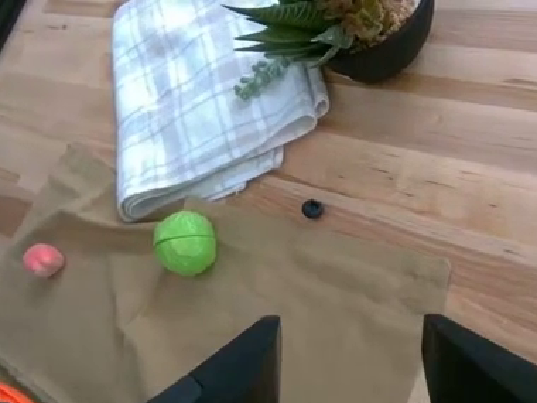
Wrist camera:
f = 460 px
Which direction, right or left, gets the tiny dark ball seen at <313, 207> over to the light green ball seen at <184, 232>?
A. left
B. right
A
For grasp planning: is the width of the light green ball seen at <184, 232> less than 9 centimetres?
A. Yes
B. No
A
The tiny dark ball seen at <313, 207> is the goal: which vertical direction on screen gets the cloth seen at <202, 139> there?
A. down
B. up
A
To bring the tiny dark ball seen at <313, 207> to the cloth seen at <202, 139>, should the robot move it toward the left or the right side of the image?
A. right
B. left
B
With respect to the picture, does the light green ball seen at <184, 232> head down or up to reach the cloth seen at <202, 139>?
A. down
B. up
B
